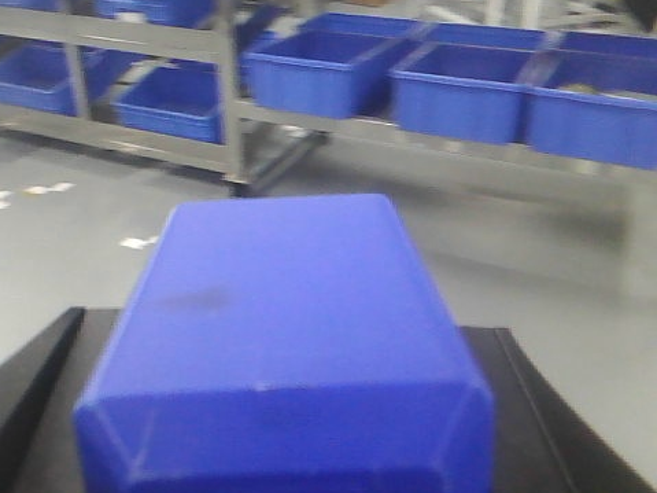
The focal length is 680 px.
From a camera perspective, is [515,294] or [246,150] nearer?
[515,294]

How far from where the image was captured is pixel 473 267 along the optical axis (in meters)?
1.99

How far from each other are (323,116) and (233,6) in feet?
1.42

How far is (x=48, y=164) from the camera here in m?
2.64

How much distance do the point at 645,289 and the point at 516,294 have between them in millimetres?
346

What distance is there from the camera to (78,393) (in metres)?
0.10

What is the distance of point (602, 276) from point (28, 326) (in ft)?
5.12

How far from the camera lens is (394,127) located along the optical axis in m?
1.97

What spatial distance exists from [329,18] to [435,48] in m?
0.47

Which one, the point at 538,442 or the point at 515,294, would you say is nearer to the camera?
the point at 538,442

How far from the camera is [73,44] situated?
2403mm

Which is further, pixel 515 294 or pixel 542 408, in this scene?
pixel 515 294

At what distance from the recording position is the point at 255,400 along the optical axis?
7.7 centimetres

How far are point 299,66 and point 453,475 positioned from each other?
1.99 m

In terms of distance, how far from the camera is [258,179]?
243.8 centimetres

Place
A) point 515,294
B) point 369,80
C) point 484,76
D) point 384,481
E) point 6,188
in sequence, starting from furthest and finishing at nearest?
1. point 6,188
2. point 484,76
3. point 369,80
4. point 515,294
5. point 384,481

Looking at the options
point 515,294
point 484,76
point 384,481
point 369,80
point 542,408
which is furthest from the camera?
point 484,76

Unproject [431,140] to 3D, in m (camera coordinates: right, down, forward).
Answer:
(0.288, -0.299, 1.943)

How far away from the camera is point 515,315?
181.5 centimetres

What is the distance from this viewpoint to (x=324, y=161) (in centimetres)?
260.9

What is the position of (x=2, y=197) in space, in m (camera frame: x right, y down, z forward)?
(-1.186, -0.179, 2.386)

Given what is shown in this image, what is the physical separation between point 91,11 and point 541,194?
1.72 meters

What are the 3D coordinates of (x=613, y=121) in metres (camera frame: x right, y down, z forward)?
(0.689, -0.306, 1.721)
